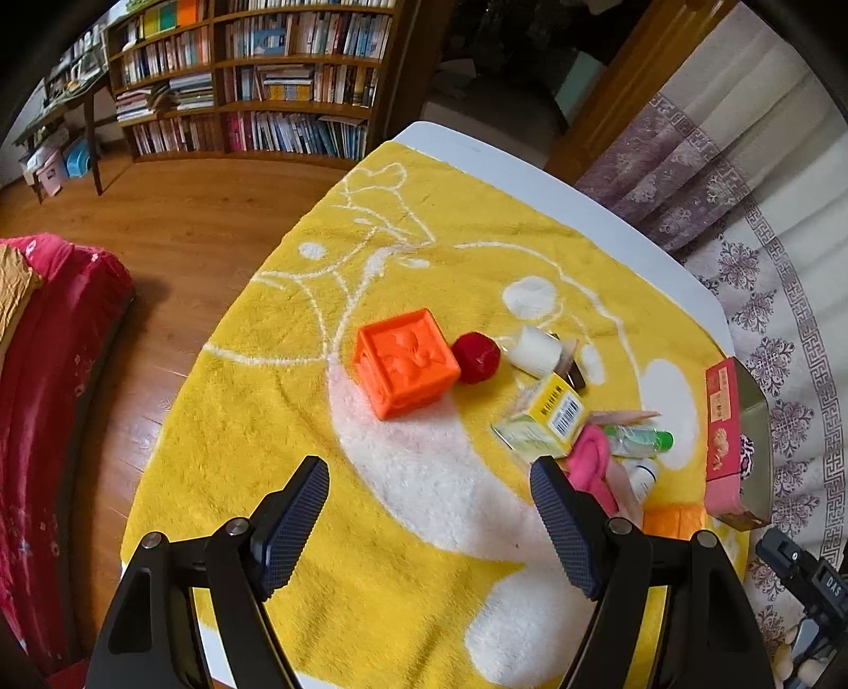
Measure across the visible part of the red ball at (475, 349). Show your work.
Real span ~ 3.8 cm
Edges: (471, 332), (484, 381)
Span in the image = sqrt((484 - 471)**2 + (381 - 332)**2) = 51 px
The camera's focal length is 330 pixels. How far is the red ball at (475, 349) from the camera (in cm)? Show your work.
Depth = focal length * real span / span in the image = 330 * 3.8 / 51 = 24.6 cm
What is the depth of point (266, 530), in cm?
7.2
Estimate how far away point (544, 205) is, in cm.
42.3
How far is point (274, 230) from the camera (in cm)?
106.9
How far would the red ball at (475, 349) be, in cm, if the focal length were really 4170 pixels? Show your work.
Depth = focal length * real span / span in the image = 4170 * 3.8 / 51 = 310.7 cm
